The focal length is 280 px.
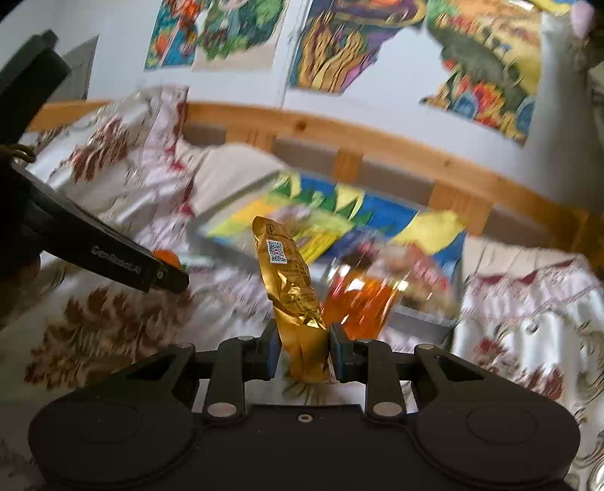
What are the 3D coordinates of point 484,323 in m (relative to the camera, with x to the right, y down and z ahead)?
(0.193, 0.067, 0.253)

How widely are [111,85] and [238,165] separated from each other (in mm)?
835

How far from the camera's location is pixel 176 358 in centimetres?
8.0

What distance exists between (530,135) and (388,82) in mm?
315

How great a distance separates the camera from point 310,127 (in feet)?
1.643

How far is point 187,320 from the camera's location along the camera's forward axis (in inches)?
9.89

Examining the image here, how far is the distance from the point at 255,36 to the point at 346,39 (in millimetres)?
227

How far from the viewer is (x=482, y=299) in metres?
0.285

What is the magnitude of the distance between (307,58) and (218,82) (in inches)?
9.77

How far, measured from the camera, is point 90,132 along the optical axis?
358mm

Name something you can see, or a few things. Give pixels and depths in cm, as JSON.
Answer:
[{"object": "crinkled gold packet", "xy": [293, 291], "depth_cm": 13.8}]

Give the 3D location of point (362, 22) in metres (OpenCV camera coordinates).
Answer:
(0.121, -0.504, 0.428)

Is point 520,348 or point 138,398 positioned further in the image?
point 520,348

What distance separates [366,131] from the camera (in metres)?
0.464

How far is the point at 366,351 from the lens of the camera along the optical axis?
0.095 m

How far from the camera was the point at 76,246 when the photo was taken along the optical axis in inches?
3.75

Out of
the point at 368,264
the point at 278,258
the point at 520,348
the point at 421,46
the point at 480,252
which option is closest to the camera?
the point at 278,258
